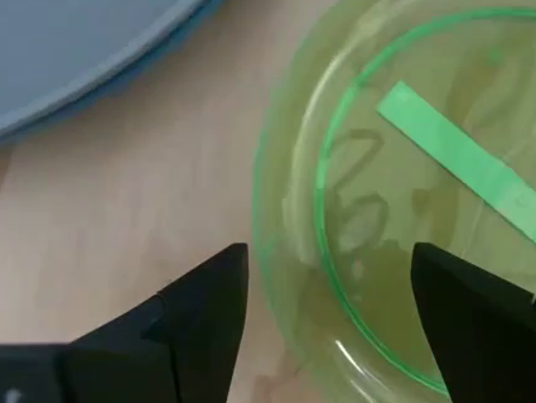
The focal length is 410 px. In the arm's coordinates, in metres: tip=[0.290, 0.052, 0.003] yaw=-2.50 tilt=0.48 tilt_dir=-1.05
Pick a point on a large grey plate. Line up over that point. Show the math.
Large grey plate: at (10, 36)
Spot straight below the gripper: (326, 267)
Gap right in the image ≈ -0.087 m
Gap up in the image ≈ 0.062 m
Image right, in the arm's axes = (cos(yaw), sin(yaw)) = (cos(-2.50), sin(-2.50)) = (-0.801, -0.598)
Image up, in the arm's axes = (-sin(yaw), cos(yaw)) = (0.598, -0.801)
Move = gap right × image right + gap up × image up = -0.087 × (-0.801, -0.598) + 0.062 × (0.598, -0.801) = (0.107, 0.002) m
Target = tip + move = (0.290, 0.052) + (0.107, 0.002) = (0.397, 0.054) m
Length of the move = √(0.107² + 0.002²) = 0.107 m
Lined up before moving (within 0.02 m)? 0.107 ≥ 0.02, so no
